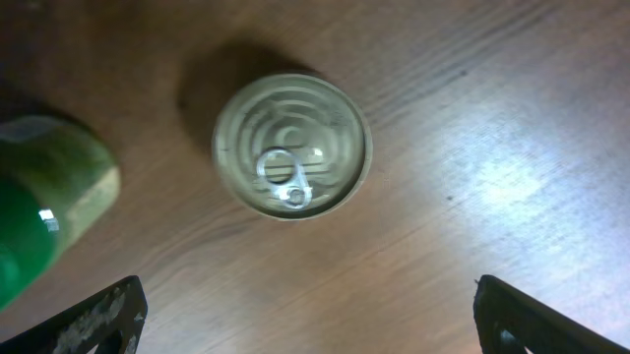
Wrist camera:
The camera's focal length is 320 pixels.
The tuna can measures 3 in across.
The picture puts the tuna can at a depth of 6 in.
